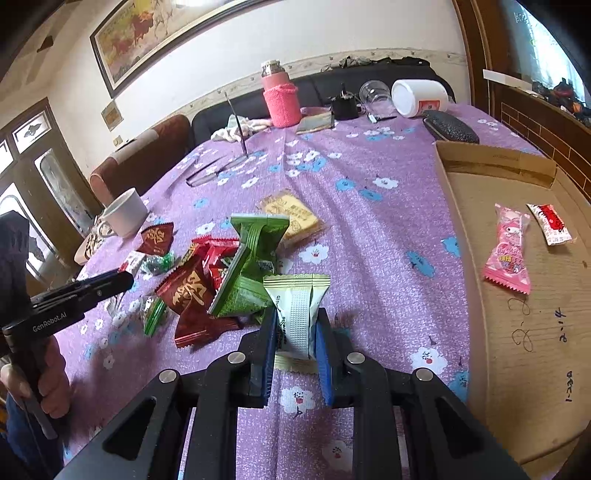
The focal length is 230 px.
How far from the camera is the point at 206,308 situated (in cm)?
15.1

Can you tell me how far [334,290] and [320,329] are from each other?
0.201ft

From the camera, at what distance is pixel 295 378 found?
121 millimetres

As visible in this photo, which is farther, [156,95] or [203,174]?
[156,95]

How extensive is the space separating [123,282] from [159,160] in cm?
154.0

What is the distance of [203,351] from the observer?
0.151 metres

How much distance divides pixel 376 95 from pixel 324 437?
56.9cm

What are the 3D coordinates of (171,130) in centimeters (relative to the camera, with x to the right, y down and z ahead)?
(-92.1, -94.8, 136.4)

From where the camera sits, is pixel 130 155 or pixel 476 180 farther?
pixel 130 155

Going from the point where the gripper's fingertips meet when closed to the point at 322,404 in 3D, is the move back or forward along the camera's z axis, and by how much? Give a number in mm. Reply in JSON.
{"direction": "back", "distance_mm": 24}

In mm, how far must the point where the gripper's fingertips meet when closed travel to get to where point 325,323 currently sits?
30

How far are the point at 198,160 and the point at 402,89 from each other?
0.524 meters

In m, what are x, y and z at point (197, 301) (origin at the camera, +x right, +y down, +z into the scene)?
(-0.067, 0.033, 0.149)

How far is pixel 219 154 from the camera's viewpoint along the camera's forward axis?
51.5cm

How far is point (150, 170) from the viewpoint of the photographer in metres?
1.243

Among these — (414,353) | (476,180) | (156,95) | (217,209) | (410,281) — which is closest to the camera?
(414,353)

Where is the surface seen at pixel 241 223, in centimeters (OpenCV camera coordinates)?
(-4.2, -2.6, 18.3)

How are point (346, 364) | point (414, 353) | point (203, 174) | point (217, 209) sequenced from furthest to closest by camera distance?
point (203, 174) > point (217, 209) > point (414, 353) > point (346, 364)

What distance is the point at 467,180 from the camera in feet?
0.632

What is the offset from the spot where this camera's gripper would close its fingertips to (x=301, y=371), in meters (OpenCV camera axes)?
(0.005, 0.030, -0.011)

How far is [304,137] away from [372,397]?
447 mm

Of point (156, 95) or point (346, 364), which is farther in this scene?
point (156, 95)

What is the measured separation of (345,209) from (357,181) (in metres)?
0.049

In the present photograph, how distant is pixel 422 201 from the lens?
0.191 meters

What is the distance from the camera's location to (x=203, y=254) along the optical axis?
21.4 cm

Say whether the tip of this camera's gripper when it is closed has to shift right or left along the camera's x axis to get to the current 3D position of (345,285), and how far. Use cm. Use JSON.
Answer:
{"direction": "right", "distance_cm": 3.7}

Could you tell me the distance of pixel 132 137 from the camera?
1.676 meters
